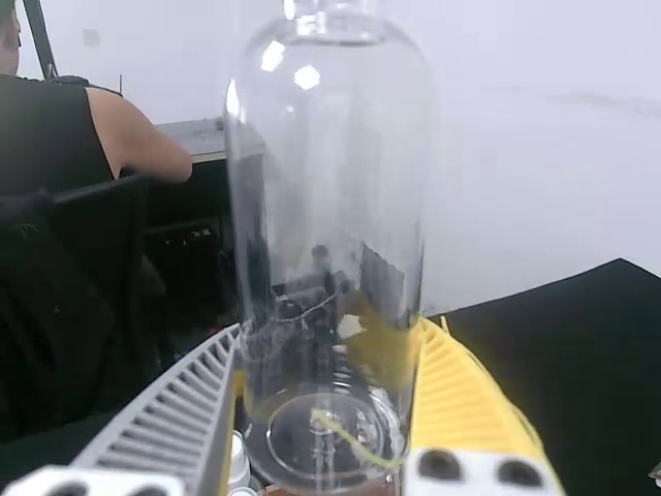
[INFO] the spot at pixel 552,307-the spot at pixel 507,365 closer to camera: The spot at pixel 507,365.
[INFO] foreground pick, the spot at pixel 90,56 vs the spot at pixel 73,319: The spot at pixel 73,319.
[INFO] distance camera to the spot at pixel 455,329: 57.7 cm.
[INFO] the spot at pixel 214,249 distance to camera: 164.5 cm.
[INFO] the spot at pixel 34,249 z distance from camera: 57.9 cm.
